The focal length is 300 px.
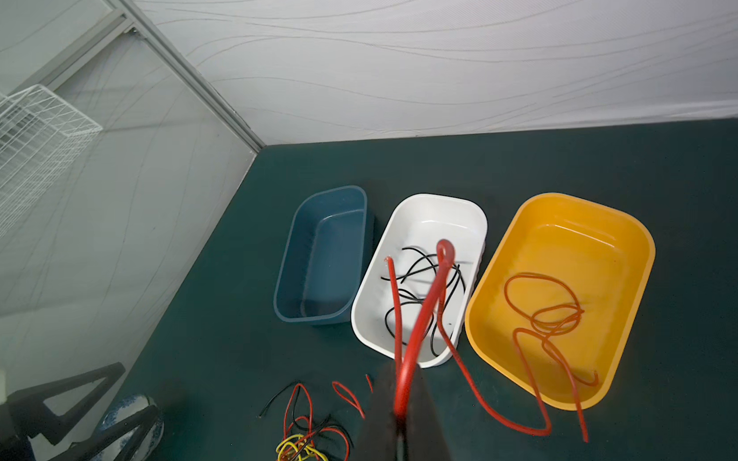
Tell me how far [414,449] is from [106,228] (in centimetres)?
82.5

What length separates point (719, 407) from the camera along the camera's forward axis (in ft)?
0.95

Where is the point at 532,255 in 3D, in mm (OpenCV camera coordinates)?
(253, 36, 440)

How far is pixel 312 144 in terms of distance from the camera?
0.84m

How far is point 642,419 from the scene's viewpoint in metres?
0.31

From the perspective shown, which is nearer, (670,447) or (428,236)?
(670,447)

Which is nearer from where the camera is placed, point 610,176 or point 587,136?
point 610,176

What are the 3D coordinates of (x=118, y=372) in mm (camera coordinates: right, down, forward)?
(-286, 152, 391)

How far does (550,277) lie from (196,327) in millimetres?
694

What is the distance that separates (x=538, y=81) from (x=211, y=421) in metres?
0.79

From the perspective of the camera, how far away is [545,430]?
34.5cm

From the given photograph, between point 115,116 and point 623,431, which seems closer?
point 623,431

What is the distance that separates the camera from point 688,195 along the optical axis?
0.38 metres

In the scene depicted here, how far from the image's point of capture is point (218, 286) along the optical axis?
725mm

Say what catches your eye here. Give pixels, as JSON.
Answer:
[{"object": "red cable", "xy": [420, 321]}]

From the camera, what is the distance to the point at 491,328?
0.42 m

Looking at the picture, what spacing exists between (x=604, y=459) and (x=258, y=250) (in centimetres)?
67.7

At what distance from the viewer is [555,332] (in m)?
0.38
